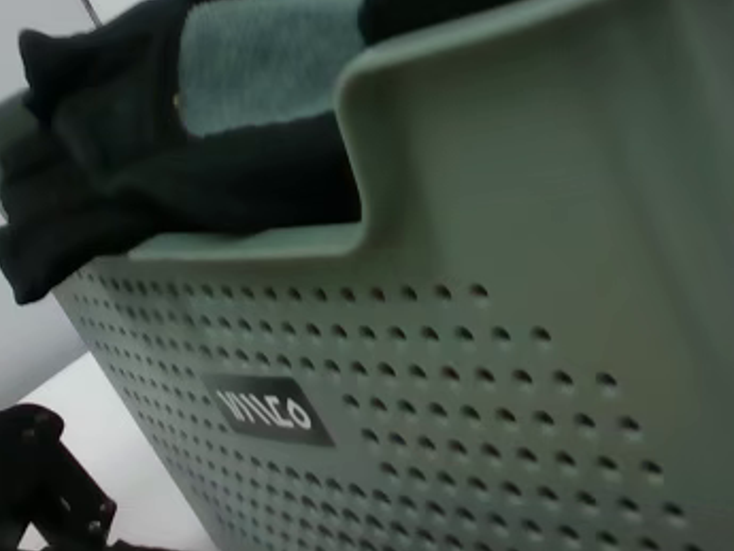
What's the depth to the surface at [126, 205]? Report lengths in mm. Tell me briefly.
Approximately 332 mm.

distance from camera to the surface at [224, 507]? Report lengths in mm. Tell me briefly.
Around 446 mm.

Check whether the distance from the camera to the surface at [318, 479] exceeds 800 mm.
nope

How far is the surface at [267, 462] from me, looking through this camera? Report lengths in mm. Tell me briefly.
383 mm or so.

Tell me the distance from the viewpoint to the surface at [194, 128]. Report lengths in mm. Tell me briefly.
Roughly 332 mm from the viewpoint.

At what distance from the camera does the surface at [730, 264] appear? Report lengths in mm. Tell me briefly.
Depth: 221 mm.

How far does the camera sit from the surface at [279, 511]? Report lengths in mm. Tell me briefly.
It's about 400 mm away.

